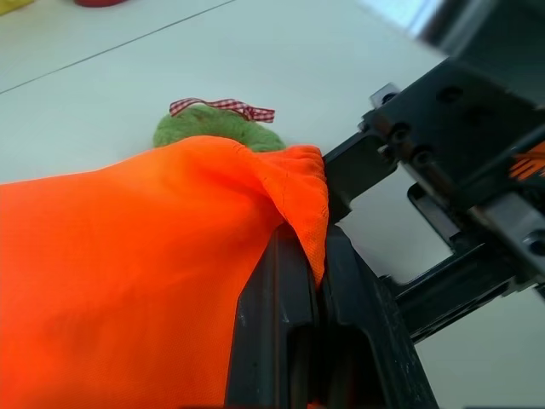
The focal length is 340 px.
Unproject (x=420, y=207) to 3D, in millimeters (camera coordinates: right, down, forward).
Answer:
(48, 1, 109)

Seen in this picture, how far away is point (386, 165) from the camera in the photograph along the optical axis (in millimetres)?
120

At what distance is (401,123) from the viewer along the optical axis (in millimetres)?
93

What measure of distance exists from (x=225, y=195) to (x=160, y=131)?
3.44 inches

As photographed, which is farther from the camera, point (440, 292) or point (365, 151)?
point (365, 151)

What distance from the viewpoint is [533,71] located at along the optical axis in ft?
0.142

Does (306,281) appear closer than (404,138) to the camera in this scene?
Yes

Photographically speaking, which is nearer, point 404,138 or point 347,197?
point 404,138

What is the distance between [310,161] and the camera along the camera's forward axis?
0.104m

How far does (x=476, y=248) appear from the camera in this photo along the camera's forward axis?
85mm

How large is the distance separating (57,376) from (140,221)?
0.158ft

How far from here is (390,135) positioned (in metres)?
0.094

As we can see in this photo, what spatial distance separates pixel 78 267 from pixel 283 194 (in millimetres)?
69

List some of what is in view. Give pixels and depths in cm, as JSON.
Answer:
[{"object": "fabric", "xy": [294, 195], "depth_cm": 8.5}]

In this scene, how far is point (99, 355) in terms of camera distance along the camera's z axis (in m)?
0.092

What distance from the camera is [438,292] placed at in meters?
0.084

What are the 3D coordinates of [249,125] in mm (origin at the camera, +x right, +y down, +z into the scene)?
(-13, -44, 185)

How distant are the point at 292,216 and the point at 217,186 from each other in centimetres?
4.2
